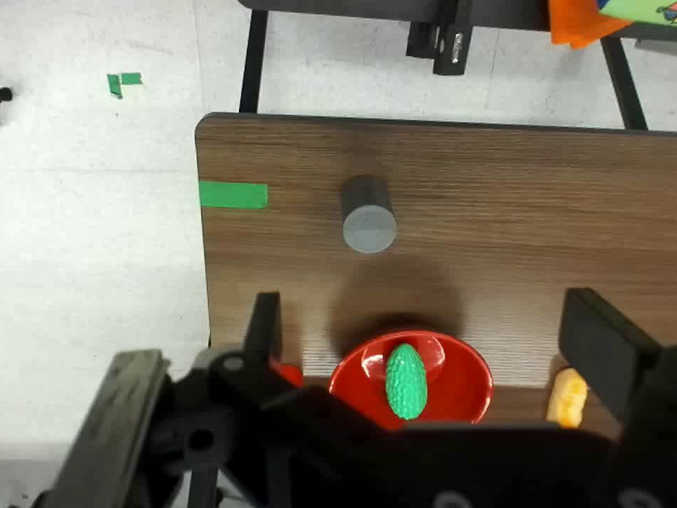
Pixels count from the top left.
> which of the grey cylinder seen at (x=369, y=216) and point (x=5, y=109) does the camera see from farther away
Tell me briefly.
That's point (x=5, y=109).
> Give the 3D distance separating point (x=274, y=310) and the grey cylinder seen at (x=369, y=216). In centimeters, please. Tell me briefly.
I'd say 27.0 cm.
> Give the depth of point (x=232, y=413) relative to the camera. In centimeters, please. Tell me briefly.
Maybe 10.9 cm.
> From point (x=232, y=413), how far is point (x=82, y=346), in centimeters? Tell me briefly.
151.9 cm
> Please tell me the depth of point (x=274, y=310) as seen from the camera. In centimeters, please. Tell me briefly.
The depth is 14.1 cm.
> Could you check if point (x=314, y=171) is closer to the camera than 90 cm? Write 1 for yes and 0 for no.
1
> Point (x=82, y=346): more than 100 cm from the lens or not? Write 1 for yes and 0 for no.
1
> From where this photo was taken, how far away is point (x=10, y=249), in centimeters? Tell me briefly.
Somewhere near 128.0 cm.
